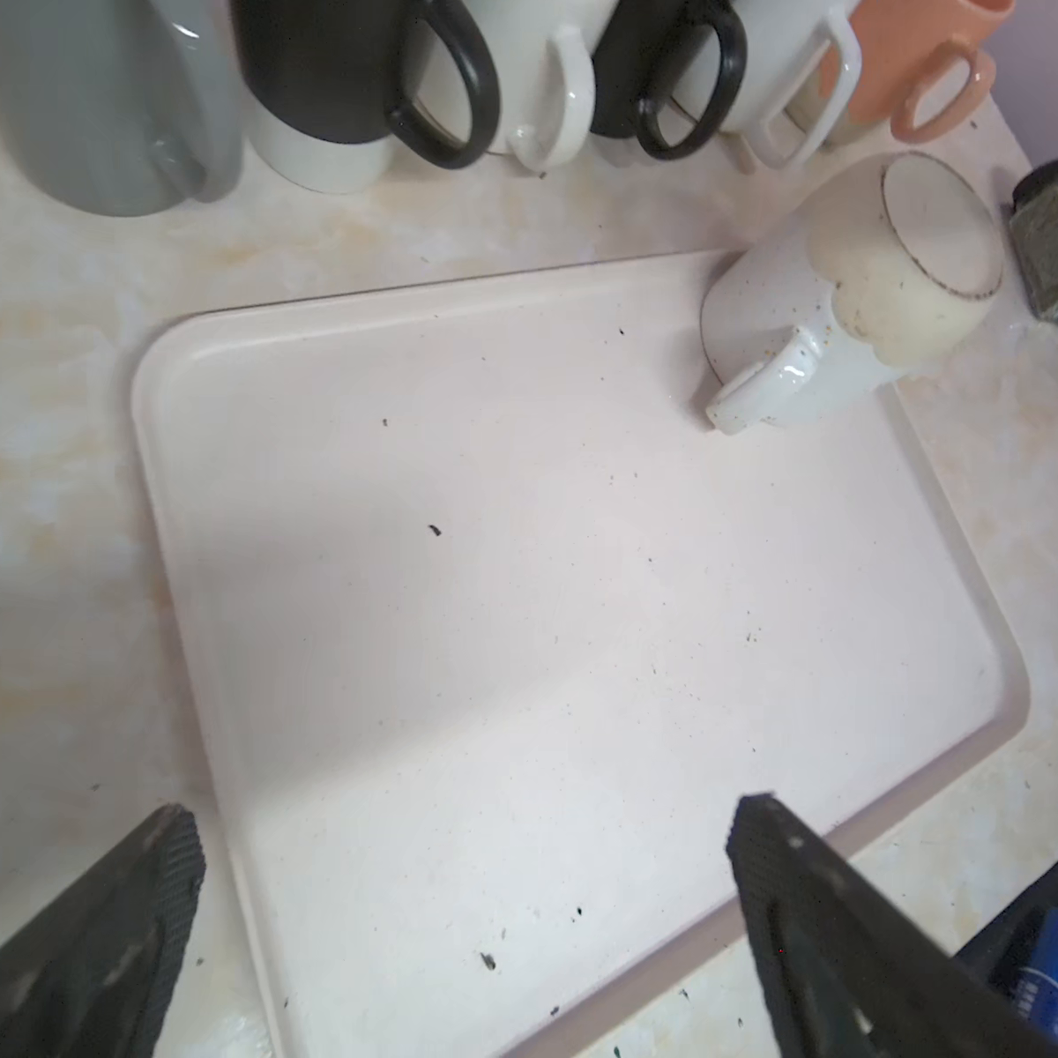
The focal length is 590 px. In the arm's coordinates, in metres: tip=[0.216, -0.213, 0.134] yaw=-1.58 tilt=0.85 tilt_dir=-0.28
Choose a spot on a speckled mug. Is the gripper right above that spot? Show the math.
Speckled mug: at (826, 301)
Where the gripper would land: (355, 784)
Gap right in the picture: about 0.180 m
Gap up in the picture: about 0.176 m
Picture right, in the arm's axes = (cos(yaw), sin(yaw)) = (cos(-1.58), sin(-1.58)) = (-0.009, -1.000)
Picture up, in the arm's axes = (-sin(yaw), cos(yaw)) = (1.000, -0.009)
Move = gap right * picture right + gap up * picture up = 0.180 * (-0.009, -1.000) + 0.176 * (1.000, -0.009) = (0.174, -0.182) m
Target = tip + move = (0.216, -0.213) + (0.174, -0.182) = (0.390, -0.395) m
Distance to move = sqrt(0.174^2 + (-0.182)^2) = 0.252 m
Lined up (within 0.02 m)? 0.252 >= 0.02, so no
